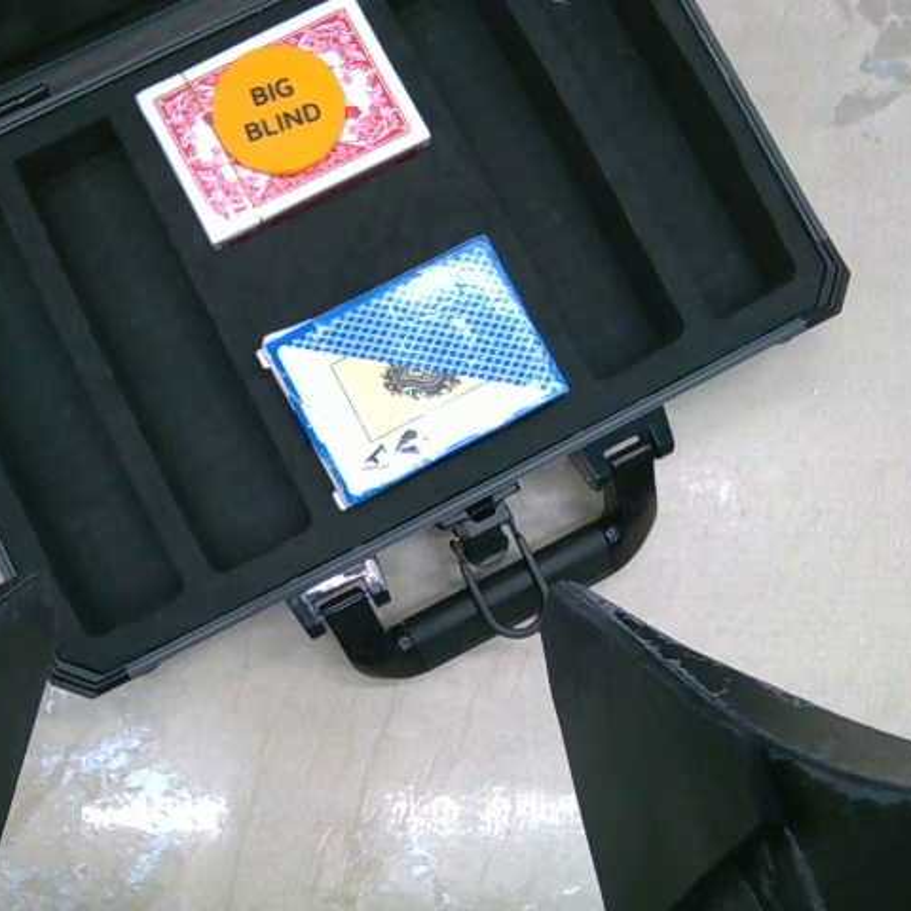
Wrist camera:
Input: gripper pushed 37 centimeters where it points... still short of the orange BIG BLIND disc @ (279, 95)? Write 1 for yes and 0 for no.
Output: 0
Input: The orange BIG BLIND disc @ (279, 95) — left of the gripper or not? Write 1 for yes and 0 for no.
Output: 1
